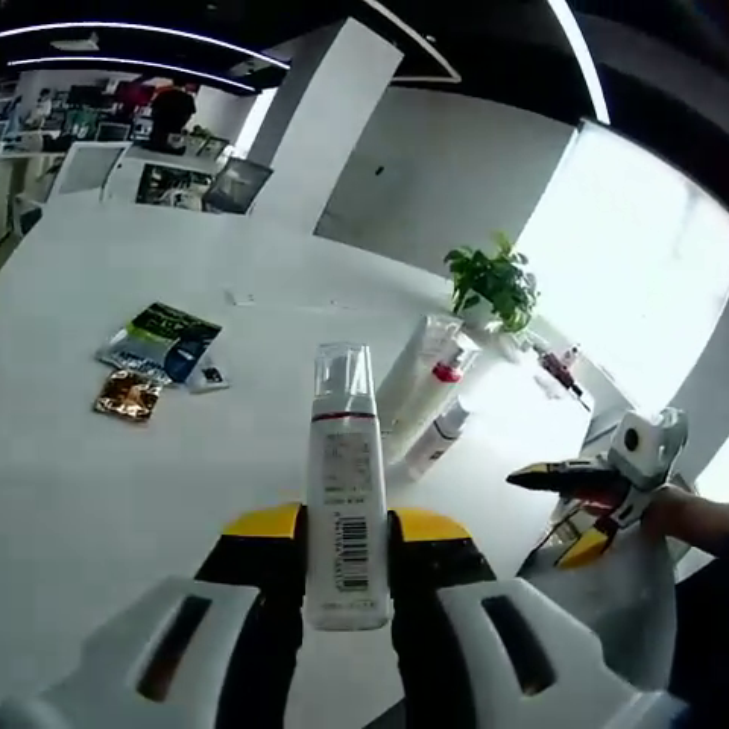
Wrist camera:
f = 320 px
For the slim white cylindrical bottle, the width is 2.8cm.
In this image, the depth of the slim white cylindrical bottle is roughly 10.3cm.
